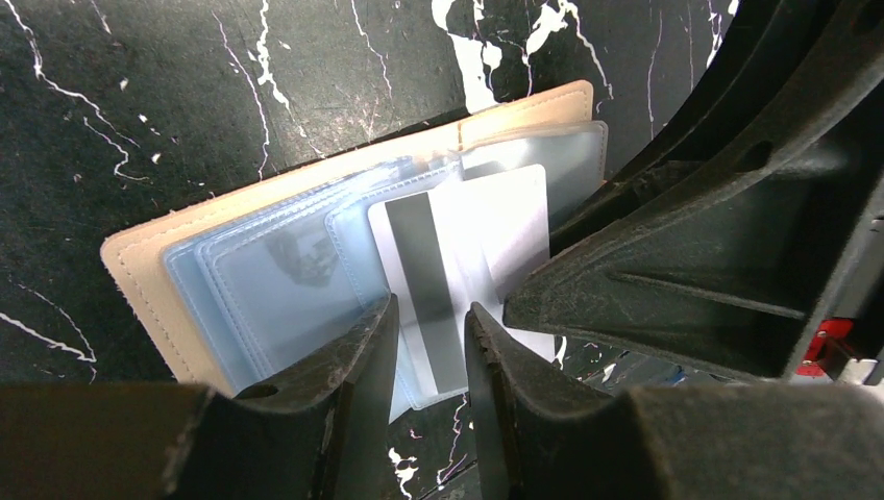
Quick one: lateral offset from the jaws to the tan cover @ (x=133, y=249)?
Left by 7.1 centimeters
